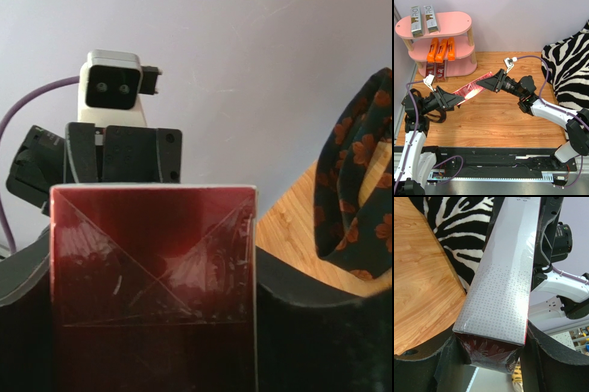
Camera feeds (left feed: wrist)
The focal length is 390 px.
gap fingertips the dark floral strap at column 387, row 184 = 41.7 centimetres.
